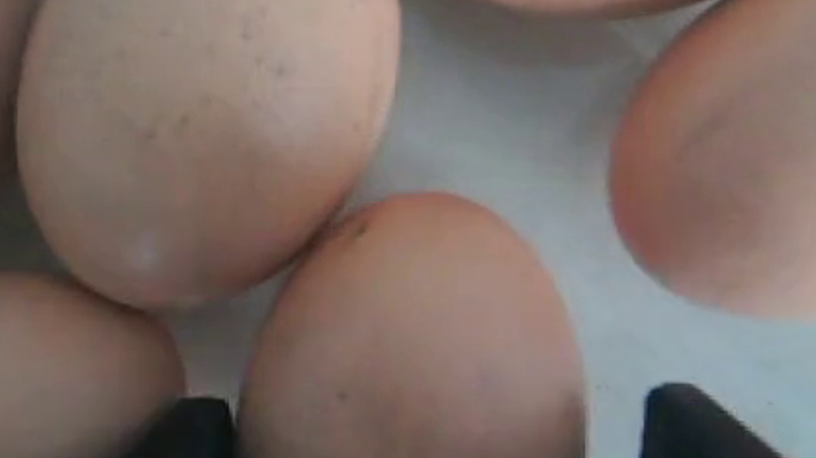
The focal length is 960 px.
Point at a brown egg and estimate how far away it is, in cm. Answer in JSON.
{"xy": [415, 408], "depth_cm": 10.1}
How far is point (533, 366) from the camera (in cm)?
10.7
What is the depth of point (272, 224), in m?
0.109
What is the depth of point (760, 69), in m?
0.109
